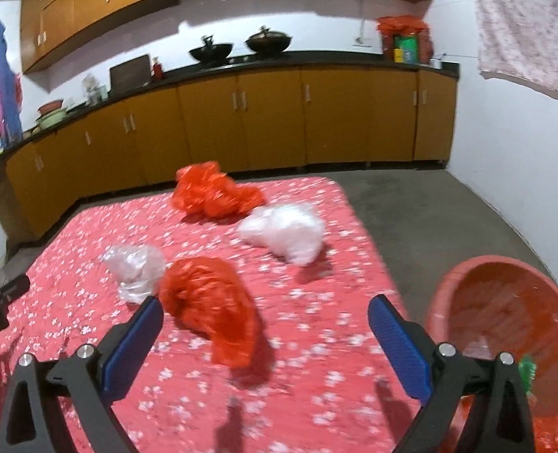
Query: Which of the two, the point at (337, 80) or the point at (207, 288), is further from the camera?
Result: the point at (337, 80)
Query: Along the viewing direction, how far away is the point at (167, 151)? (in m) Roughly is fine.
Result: 1.5 metres
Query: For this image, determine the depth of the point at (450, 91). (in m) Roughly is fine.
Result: 1.3 metres
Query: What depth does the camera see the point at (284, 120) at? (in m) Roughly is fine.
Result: 1.4 metres
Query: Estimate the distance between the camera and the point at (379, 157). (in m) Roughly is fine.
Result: 1.6 metres
